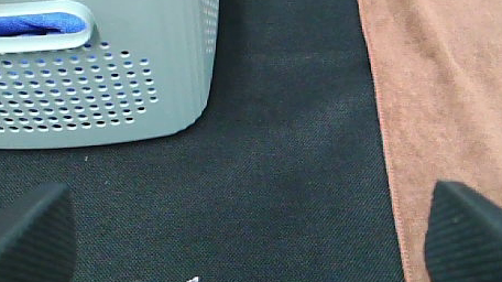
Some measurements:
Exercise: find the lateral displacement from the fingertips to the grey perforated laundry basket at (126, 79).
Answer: left by 7.9 cm
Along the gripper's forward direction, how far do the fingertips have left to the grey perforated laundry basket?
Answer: 23.5 cm
